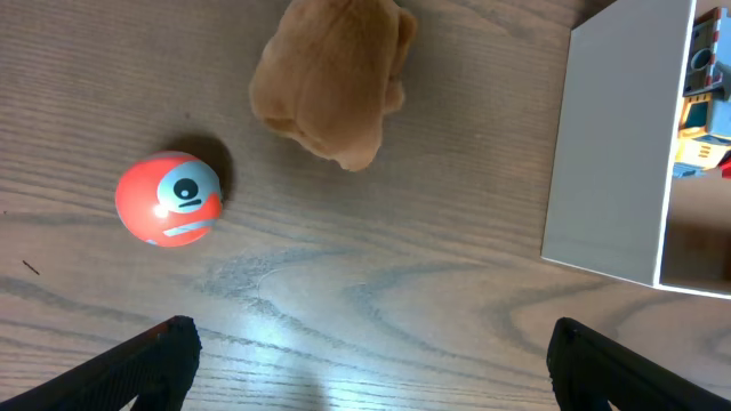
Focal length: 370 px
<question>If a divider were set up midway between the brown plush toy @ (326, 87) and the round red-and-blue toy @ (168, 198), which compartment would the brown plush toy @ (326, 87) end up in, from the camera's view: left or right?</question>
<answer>right</answer>
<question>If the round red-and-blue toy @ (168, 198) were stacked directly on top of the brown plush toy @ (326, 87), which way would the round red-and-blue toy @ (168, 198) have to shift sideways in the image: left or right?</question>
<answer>right</answer>
